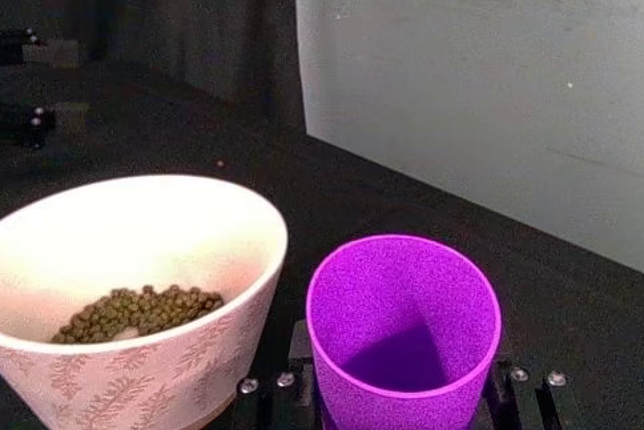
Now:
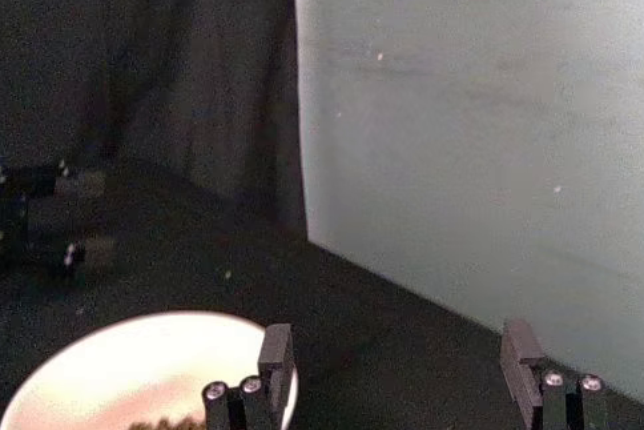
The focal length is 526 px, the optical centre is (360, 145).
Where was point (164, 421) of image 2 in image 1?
[148, 288]
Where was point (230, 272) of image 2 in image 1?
[222, 161]
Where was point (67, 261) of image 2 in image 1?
[35, 122]
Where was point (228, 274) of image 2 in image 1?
[220, 163]
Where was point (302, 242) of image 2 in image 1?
[300, 135]
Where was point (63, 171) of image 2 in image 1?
[30, 37]
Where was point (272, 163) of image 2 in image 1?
[267, 68]
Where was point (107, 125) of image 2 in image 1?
[91, 26]
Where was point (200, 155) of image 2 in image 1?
[192, 61]
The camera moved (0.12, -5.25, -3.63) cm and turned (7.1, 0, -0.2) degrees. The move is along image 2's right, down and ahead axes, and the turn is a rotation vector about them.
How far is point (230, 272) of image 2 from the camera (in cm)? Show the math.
Match in image 1: (222, 161)
Lens distortion: small
With the camera's turn undone = (222, 161) rotated by (-7.1, 0, 0.2) degrees = (220, 226)
Shift in y = 226 − 272 = -46 px
Pixels from centre = 226 − 145 = 81 px
Depth = (focal length × move down − pixels from centre × move ahead) ÷ shift = (526 × (-5.25) − 81 × (-3.63)) ÷ (-46) = (-2761.5 − (-294.03)) ÷ (-46) = -2467.47 ÷ (-46) = 53.6 cm
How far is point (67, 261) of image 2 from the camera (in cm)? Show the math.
Match in image 1: (35, 122)
Lens distortion: small
With the camera's turn undone = (35, 122) rotated by (-7.1, 0, 0.2) degrees = (34, 186)
Shift in y = 186 − 261 = -75 px
Pixels from centre = 186 − 145 = 41 px
Depth = (focal length × move down − pixels from centre × move ahead) ÷ shift = (526 × (-5.25) − 41 × (-3.63)) ÷ (-75) = (-2761.5 − (-148.83)) ÷ (-75) = -2612.67 ÷ (-75) = 34.8 cm
